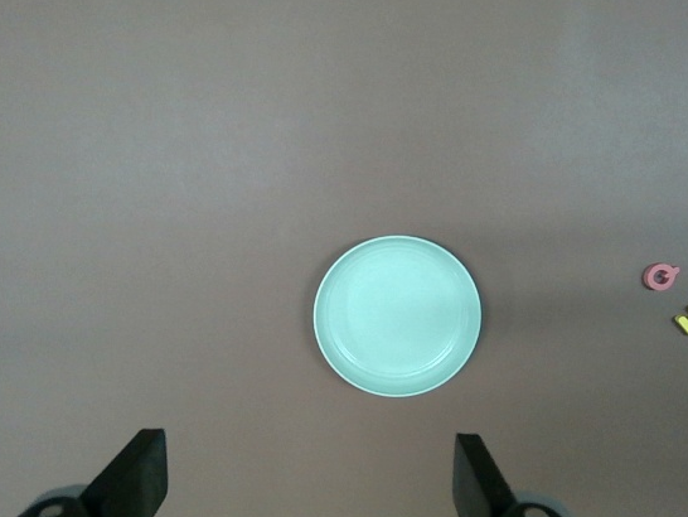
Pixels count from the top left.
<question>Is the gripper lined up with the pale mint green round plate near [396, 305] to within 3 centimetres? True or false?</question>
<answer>False.</answer>
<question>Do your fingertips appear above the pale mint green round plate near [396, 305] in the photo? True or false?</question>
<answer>False.</answer>
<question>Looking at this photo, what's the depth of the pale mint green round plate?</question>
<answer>Approximately 60 centimetres.</answer>
